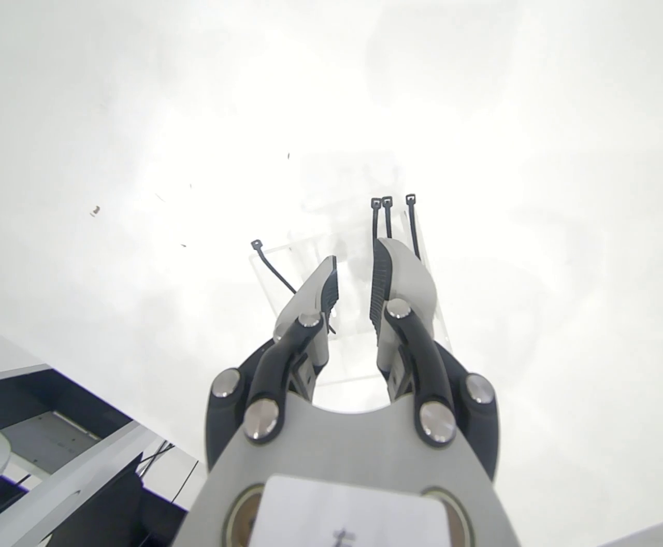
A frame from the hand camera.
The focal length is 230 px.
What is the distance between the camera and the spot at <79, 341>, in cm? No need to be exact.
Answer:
23 cm
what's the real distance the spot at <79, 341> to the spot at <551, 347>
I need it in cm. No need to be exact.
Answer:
41 cm
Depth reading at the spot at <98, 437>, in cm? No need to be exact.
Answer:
48 cm
